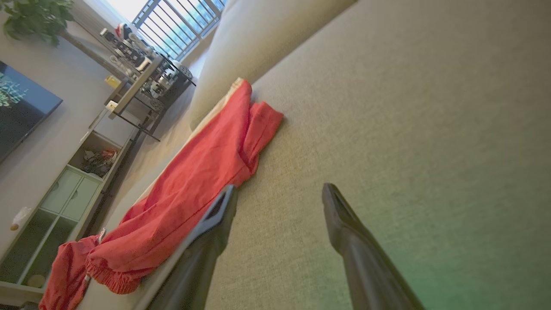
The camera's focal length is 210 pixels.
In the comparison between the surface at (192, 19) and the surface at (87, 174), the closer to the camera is the surface at (87, 174).
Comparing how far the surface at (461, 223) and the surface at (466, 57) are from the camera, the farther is the surface at (466, 57).
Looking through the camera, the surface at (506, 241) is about 0.09 meters away.
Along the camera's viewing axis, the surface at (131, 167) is 2.16 meters out.
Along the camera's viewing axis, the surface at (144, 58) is 2.26 meters out.
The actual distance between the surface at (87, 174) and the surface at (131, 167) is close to 0.38 meters.
